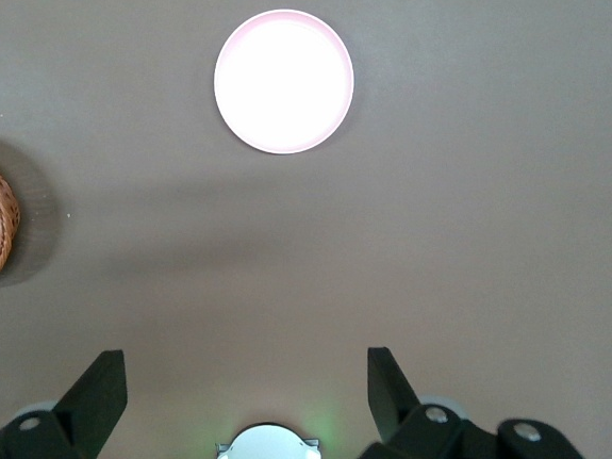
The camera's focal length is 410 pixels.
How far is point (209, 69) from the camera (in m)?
0.597
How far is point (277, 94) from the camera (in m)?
0.595
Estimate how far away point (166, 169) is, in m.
0.632
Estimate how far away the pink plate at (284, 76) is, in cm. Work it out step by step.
True size: about 19.8 cm
Edges: (283, 10), (283, 153)
Size in the image = 153 - 10 = 143 px
Depth = focal length * true size / size in the image = 410 * 19.8 / 143 = 56.8 cm
